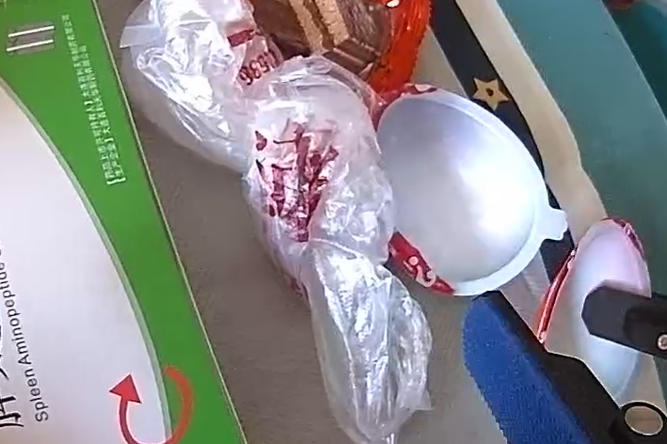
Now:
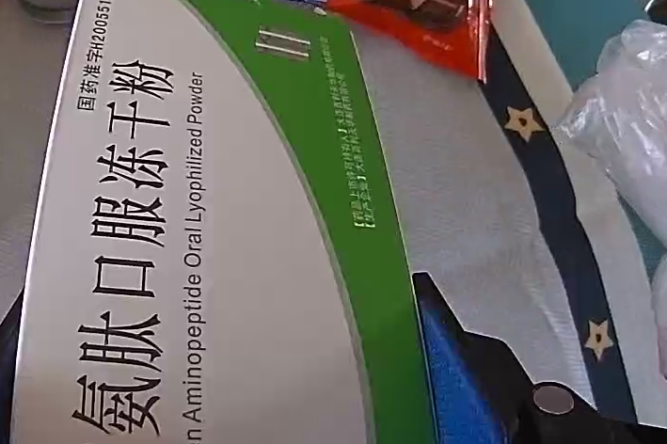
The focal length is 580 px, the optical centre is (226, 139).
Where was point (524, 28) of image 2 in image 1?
[485, 8]
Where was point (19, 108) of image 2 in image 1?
out of view
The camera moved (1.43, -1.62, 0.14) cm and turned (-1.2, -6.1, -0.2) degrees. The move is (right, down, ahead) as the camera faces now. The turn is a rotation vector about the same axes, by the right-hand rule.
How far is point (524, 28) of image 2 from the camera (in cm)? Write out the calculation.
In image 1: (485, 8)
Lens distortion: too large to triangulate
Estimated depth: about 22.5 cm
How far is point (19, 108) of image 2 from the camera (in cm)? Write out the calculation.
In image 1: out of view, so can't triangulate
Estimated depth: about 19.5 cm
